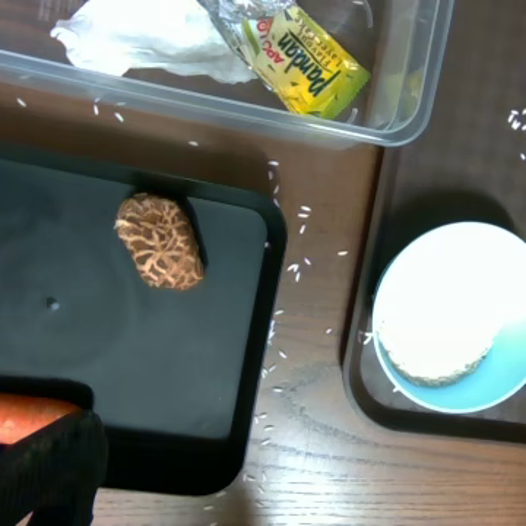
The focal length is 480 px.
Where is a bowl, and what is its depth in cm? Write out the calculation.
Pixel: (468, 272)
Edge pixels: (463, 222), (463, 412)
Apparent span = 412 − 222 = 190 px
True span ≈ 12.0 cm
Depth = focal length × true span / apparent span = 480 × 12.0 / 190 = 30.3 cm
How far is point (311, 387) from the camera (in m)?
0.331
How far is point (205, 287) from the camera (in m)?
0.310
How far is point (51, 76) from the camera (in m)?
0.284
